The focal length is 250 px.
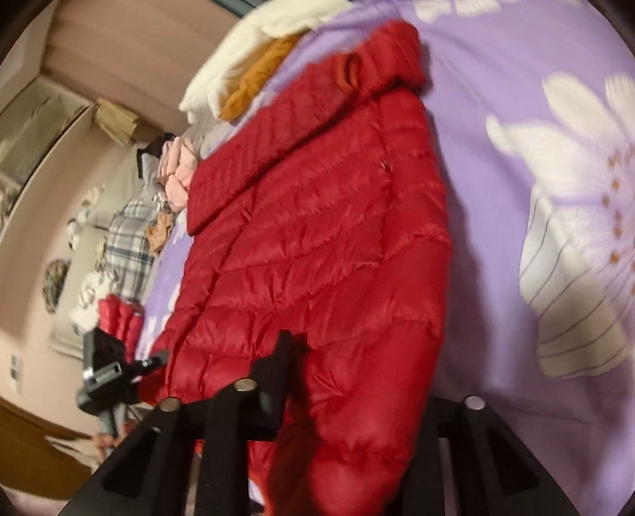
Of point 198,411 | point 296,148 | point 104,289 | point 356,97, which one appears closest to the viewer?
point 198,411

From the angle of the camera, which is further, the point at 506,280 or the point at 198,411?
the point at 506,280

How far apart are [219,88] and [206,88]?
2.32 inches

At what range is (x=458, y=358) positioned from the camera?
0.300 ft

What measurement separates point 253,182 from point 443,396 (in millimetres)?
285

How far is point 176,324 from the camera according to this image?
20.0 cm

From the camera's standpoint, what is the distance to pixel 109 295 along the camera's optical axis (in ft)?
2.336

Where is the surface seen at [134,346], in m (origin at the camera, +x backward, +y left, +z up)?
(-0.627, 0.591, -0.275)

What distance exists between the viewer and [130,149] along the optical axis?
4.487 ft

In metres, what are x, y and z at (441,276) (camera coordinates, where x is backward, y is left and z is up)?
(-0.084, -0.045, -0.006)

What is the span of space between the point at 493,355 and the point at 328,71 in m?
0.280

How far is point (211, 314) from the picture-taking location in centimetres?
18.3

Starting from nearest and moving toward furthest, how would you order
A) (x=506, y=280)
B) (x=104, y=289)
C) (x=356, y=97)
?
1. (x=506, y=280)
2. (x=356, y=97)
3. (x=104, y=289)

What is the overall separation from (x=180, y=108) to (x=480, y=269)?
0.837 m

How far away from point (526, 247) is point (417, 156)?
0.262 feet

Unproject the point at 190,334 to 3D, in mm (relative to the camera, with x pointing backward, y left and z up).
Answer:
(-182, 103, -61)

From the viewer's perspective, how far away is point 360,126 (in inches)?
7.19

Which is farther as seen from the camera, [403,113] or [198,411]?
[403,113]

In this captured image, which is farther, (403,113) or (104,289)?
(104,289)

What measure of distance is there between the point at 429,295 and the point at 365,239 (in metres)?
0.060

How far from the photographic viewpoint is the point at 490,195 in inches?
4.21

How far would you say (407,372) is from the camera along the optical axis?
0.065 m

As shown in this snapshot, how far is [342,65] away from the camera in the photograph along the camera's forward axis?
8.16 inches
